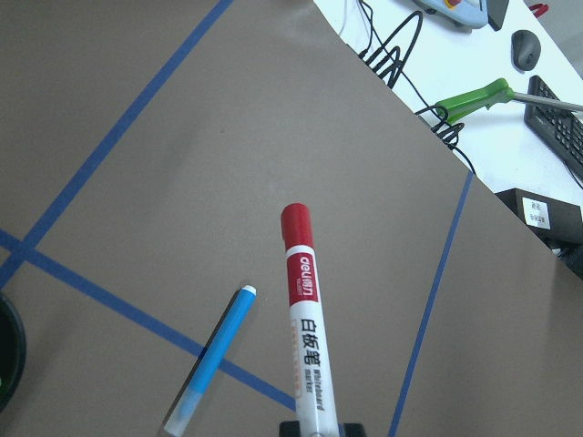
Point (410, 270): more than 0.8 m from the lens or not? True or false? false
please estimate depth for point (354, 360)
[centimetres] 44.8
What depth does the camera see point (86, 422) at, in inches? 12.2
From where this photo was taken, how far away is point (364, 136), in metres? 0.521
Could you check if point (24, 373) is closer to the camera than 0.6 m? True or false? true
